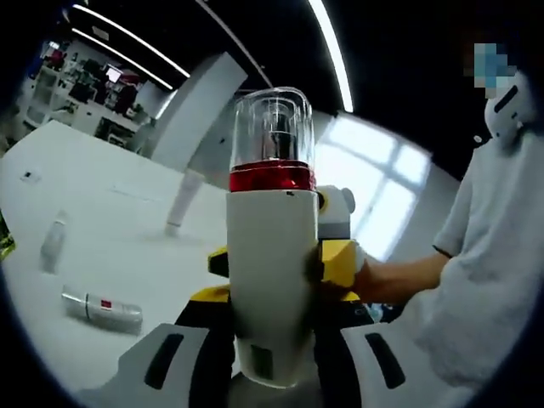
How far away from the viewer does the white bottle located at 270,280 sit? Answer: 7.4 cm.
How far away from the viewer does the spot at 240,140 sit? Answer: 7.7 cm.
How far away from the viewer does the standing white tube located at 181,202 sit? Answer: 41.5 cm.
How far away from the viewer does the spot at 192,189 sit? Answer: 42.2 cm.
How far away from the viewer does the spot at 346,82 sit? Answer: 167.0 cm.
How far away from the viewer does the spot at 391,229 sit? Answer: 193.3 cm.
